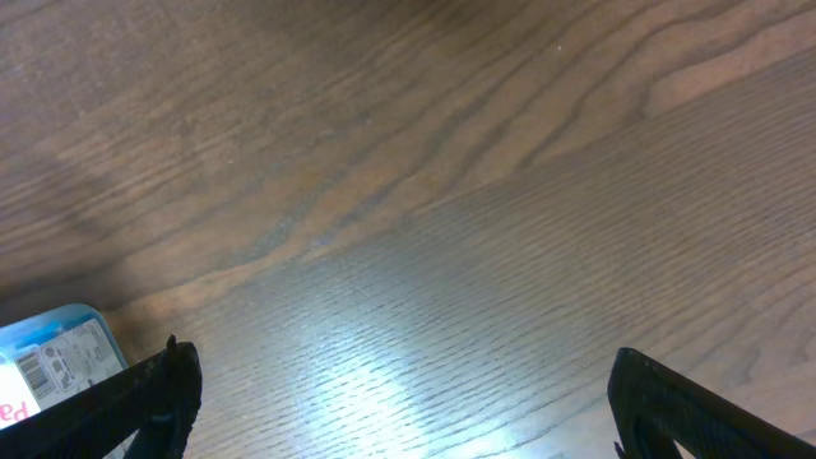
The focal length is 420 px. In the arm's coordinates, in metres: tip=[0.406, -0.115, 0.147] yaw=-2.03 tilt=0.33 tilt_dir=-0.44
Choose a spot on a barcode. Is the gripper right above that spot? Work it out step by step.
Barcode: at (38, 381)
Spot straight below the gripper: (406, 259)
Offset right in the image ~ -0.186 m
Offset up in the image ~ -0.055 m
Image right, in the arm's axes = (cos(yaw), sin(yaw)) = (cos(-2.03), sin(-2.03)) = (-0.443, -0.896)
Image up, in the arm's axes = (-sin(yaw), cos(yaw)) = (0.896, -0.443)
Move = offset right * image right + offset up * image up = -0.186 * (-0.443, -0.896) + (-0.055) * (0.896, -0.443) = (0.033, 0.191) m
Goal = tip + move = (0.406, -0.115) + (0.033, 0.191) = (0.439, 0.076) m
Distance to move = sqrt(0.033**2 + 0.191**2) = 0.194 m
Lined up (within 0.02 m)? 0.194 >= 0.02, so no
